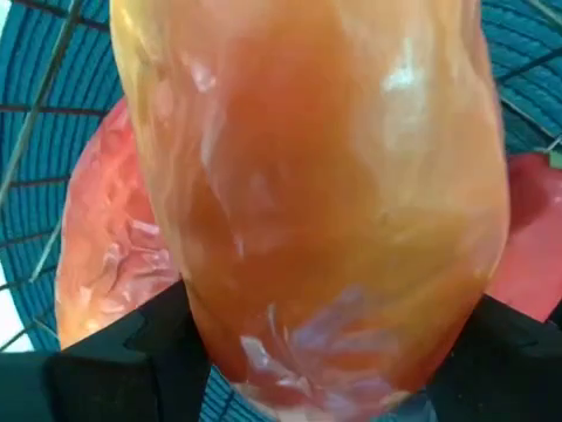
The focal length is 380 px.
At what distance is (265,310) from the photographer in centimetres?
6.8

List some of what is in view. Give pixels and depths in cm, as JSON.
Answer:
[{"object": "orange-red pepper", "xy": [314, 201], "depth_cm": 6.0}]

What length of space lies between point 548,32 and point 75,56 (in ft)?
0.593

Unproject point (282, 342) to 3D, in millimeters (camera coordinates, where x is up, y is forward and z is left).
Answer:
(-24, 70, 0)

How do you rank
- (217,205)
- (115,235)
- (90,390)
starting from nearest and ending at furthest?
(90,390) < (217,205) < (115,235)

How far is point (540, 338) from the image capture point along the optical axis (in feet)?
0.209

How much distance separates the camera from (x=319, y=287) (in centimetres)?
6.5

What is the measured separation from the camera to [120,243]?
106 mm

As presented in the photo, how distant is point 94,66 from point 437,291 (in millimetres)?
161

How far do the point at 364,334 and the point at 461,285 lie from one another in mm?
20

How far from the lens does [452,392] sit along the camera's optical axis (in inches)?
3.03

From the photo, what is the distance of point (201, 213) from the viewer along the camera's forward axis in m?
0.065

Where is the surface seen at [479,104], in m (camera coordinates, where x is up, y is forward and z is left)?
(0.017, 0.062, -0.032)

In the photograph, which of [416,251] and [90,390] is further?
[416,251]

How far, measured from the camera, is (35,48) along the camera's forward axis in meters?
0.164

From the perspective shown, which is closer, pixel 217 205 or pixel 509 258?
pixel 217 205

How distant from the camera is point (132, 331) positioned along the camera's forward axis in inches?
2.52
